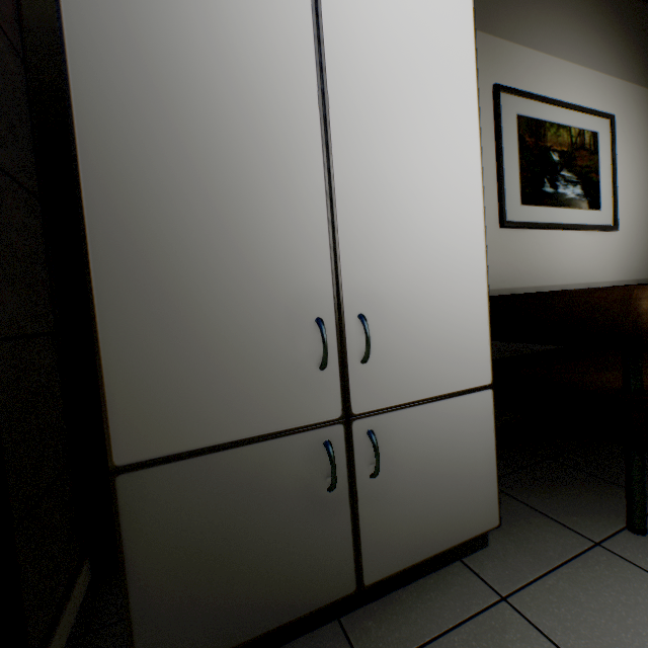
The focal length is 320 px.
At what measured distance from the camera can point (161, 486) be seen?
77 cm

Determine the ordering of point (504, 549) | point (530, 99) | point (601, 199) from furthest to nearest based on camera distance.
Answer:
point (601, 199)
point (530, 99)
point (504, 549)

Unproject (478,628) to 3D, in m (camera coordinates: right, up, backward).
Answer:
(0.45, -0.89, -0.95)

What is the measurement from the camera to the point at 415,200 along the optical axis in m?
1.04

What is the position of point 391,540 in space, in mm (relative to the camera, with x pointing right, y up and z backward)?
(213, -685, -1026)

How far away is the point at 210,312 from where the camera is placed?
808 millimetres

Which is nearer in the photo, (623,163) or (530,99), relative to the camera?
(530,99)

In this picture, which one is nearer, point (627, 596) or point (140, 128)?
point (140, 128)

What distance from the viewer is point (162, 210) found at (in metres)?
0.76

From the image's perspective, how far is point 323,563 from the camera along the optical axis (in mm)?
938

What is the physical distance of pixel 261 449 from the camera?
862mm

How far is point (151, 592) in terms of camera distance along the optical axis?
0.77 m

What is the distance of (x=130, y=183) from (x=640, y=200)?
12.4 ft

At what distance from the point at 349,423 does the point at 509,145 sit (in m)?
2.19

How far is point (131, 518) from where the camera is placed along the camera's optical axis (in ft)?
2.46

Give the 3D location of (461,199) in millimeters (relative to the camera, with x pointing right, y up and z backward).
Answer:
(472, 427, -1114)

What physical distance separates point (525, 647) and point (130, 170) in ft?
5.23

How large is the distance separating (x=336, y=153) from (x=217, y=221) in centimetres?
40

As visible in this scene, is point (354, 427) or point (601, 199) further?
point (601, 199)

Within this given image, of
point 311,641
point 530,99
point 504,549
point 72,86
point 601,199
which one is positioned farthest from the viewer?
point 601,199

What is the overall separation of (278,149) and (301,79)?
0.21 meters

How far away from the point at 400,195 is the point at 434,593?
130 centimetres

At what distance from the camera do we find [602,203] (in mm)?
2520
